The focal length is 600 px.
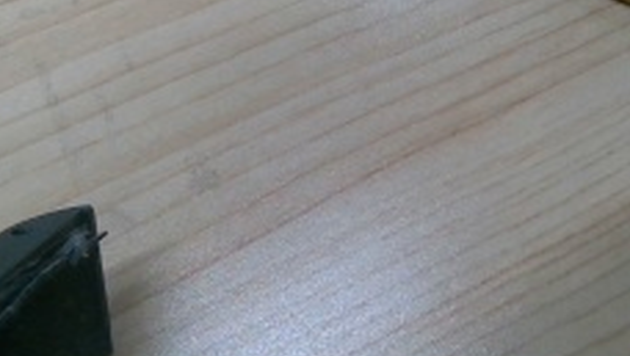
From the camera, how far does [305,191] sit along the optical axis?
129 millimetres

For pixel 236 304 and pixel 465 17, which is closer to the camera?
pixel 236 304

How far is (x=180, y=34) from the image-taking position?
0.149m

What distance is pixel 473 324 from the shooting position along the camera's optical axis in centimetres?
11.4

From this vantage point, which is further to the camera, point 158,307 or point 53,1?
point 53,1

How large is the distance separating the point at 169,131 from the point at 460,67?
2.72 inches

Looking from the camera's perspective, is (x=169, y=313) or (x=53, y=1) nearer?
(x=169, y=313)

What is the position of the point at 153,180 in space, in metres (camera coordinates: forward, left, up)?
(0.131, 0.035, -0.001)

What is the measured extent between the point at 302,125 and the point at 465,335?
57 mm

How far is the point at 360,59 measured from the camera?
5.66 inches

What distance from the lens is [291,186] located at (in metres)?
0.130

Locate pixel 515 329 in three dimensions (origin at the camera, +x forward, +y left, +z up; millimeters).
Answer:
(114, -39, -29)

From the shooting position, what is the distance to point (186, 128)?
0.449 ft

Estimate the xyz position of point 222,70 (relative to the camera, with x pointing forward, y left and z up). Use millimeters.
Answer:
(144, 22, 25)

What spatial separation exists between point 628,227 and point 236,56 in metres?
0.096

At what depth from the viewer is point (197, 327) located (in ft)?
0.383

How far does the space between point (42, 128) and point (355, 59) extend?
0.073 metres

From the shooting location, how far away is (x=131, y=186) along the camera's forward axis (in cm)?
13.1

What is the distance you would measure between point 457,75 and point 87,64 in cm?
8.8

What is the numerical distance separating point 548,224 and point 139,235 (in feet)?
0.280

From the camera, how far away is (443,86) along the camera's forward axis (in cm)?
14.0
